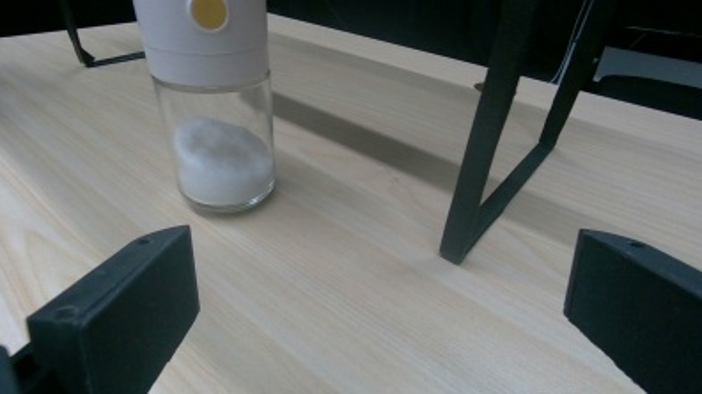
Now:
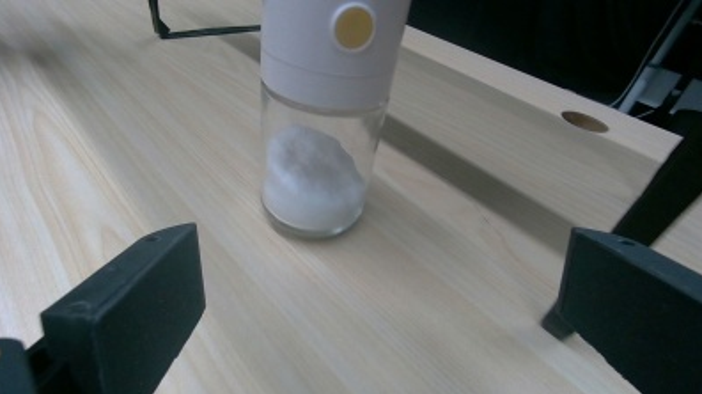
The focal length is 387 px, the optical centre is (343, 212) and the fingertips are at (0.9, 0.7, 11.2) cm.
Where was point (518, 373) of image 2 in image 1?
[420, 295]
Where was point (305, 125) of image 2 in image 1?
[207, 114]
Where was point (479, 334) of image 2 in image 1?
[385, 270]
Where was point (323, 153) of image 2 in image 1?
[229, 136]
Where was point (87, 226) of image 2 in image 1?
[11, 232]
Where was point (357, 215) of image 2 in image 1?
[269, 187]
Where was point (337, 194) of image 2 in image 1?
[244, 168]
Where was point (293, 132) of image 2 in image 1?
[199, 122]
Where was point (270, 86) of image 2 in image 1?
[157, 76]
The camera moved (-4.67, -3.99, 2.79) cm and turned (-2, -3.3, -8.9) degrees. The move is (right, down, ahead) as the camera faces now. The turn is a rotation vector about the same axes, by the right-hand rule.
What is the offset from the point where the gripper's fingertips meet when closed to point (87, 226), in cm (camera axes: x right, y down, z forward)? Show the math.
Match in image 1: (11, 232)
Lens distortion: small
Without the rotation = (11, 232) rotated by (2, 3.3, 8.9) degrees = (49, 170)
Disparity in y = 170 - 226 = -56 px
Pixels from centre = 170 - 212 = -42 px
Depth = (focal length · move down - pixels from centre · move ahead) / disparity = (387 · (-3.99) - (-42) · 2.79) / (-56) = (-1544.13 - (-117.18)) / (-56) = -1426.95 / (-56) = 25.5 cm
Right of the camera ≈ -17.1 cm
Down from the camera ≈ 0.9 cm
Offset = (right, down, depth) - fingertips = (-17.1, 0.9, 25.5) - (0.9, 0.7, 11.2) = (-18.0, 0.2, 14.3) cm
Between the fingers? no
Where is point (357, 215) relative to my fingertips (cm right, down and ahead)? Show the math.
Match in image 1: (269, 187)
Lens distortion: small
Without the rotation = (269, 187) rotated by (2, 3.3, 8.9) degrees = (297, 164)
Disparity in x = 297 - 357 = -60 px
Pixels from centre = 297 - 343 = -46 px
Depth = (focal length · move right - pixels from centre · move ahead) / disparity = (387 · (-4.67) - (-46) · 2.79) / (-60) = (-1807.29 - (-128.34)) / (-60) = -1678.95 / (-60) = 28.0 cm
Right of the camera = (x - centre x) · depth / focal length = (357 - 343) · 28.0 / 387 = 1.0 cm
Down from the camera = (y - centre y) · depth / focal length = (215 - 212) · 28.0 / 387 = 0.2 cm
Offset = (right, down, depth) - fingertips = (1.0, 0.2, 28.0) - (0.9, 0.7, 11.2) = (0.1, -0.5, 16.8) cm
Between the fingers? no
